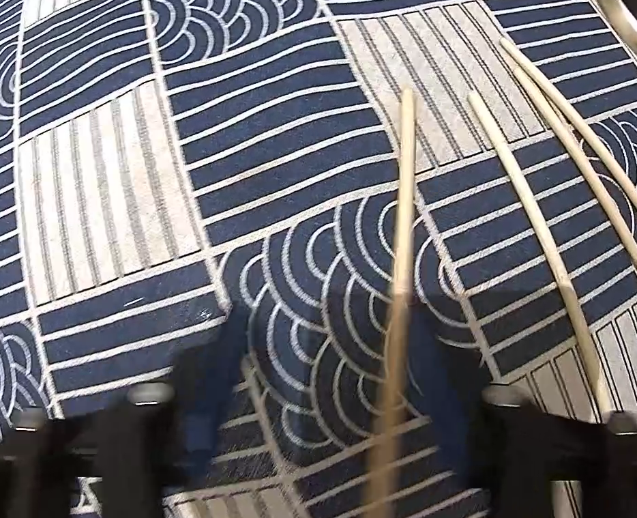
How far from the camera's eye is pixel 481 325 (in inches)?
5.10

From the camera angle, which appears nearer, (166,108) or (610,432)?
(610,432)

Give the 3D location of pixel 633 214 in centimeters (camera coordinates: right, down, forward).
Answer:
(12.9, -1.4, 13.6)

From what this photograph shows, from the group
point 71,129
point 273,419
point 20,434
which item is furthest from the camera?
point 71,129

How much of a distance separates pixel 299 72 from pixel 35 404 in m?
0.16

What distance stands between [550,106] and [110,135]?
0.18 m

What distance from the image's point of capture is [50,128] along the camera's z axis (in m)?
0.15

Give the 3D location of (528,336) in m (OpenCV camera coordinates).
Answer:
(0.070, 0.028, 0.128)

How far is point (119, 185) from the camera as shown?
140 mm

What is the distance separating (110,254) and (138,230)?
0.044 ft

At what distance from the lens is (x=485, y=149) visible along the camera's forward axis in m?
0.14

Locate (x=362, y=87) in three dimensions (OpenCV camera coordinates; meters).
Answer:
(0.016, -0.064, 0.147)

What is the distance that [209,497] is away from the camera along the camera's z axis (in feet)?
0.39

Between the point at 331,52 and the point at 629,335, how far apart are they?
0.530ft

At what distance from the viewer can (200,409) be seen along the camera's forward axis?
3.25 inches

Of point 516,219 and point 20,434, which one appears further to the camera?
point 516,219

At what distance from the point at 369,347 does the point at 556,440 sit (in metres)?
0.07

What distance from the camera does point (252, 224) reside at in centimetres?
13.7

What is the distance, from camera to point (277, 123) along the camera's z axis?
14.4cm

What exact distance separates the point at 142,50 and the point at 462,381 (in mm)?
170

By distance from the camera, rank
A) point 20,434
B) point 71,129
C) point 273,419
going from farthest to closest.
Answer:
point 71,129, point 273,419, point 20,434

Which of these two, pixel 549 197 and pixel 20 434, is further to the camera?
pixel 549 197

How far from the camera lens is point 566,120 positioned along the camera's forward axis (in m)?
0.14
